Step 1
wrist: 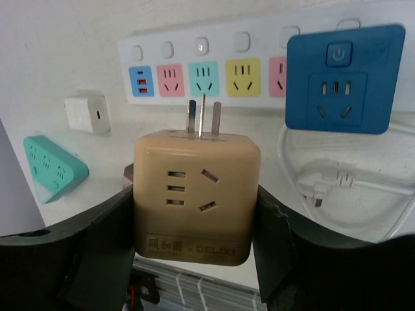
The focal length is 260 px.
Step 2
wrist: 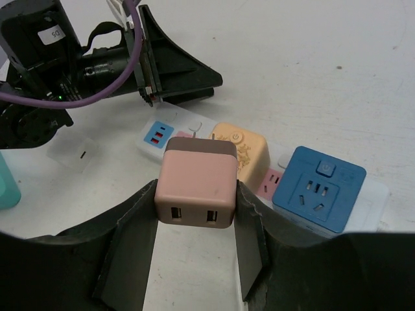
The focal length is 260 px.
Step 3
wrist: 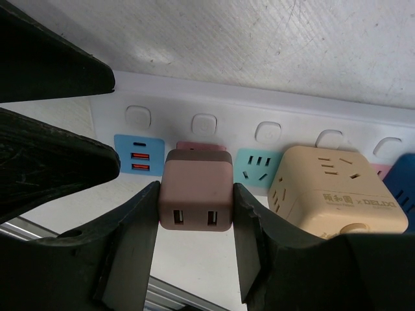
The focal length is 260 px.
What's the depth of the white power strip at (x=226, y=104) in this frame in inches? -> The white power strip at (x=226, y=104) sits about 6 in away.
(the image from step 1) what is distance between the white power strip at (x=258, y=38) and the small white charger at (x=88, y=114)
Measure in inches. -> Roughly 10 in.
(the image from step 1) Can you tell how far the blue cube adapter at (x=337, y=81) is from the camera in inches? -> Around 6 in.
